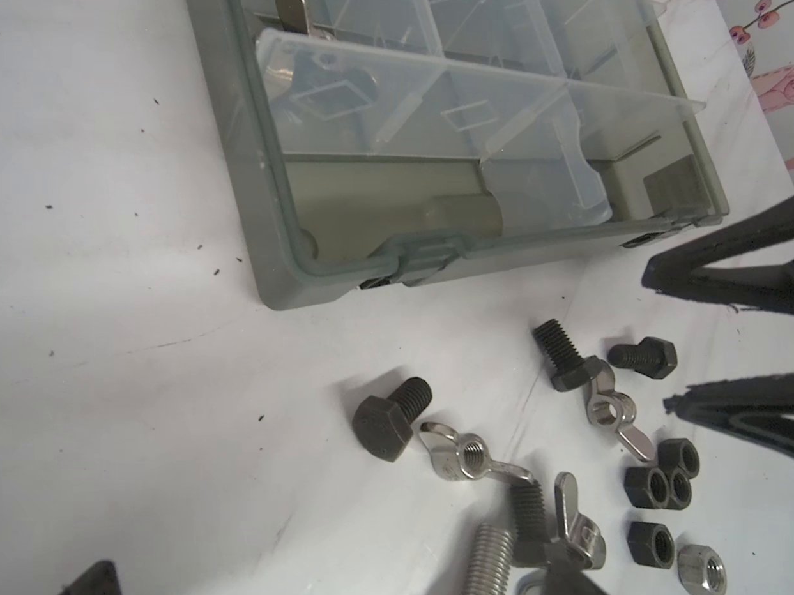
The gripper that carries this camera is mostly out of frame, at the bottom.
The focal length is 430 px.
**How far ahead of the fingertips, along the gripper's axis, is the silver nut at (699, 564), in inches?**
3.8 in.

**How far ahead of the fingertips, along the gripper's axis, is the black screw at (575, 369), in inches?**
5.0 in.

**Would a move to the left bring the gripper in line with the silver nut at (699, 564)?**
Nope.

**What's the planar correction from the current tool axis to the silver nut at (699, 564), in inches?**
The alignment correction needed for the silver nut at (699, 564) in the tool frame is 8.1 in right and 4.8 in down.

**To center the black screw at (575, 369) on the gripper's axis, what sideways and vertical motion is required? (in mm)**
The gripper should go 126 mm right and 23 mm down.

